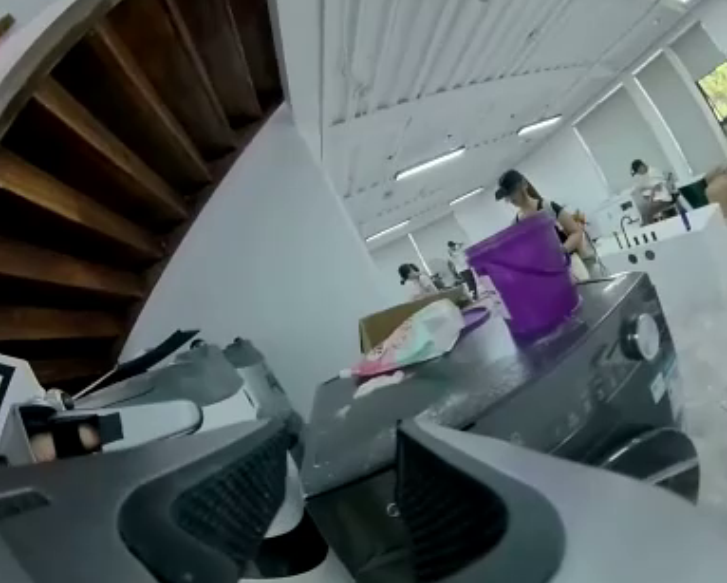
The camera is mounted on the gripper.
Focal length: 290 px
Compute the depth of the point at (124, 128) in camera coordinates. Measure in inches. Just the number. 35.3
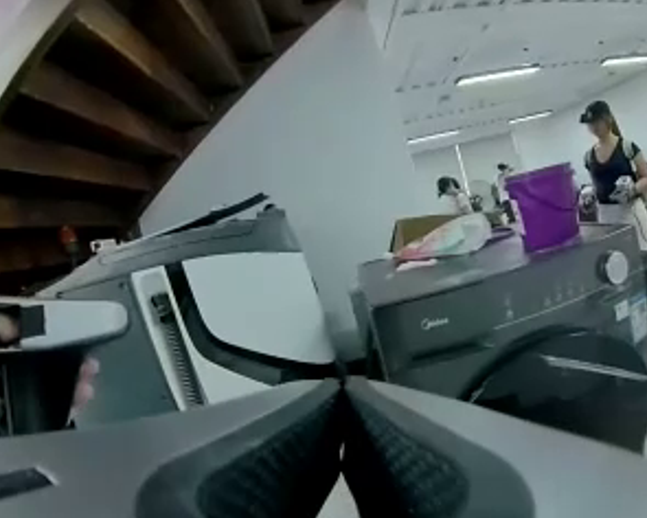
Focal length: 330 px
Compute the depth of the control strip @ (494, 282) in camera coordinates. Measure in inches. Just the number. 21.4
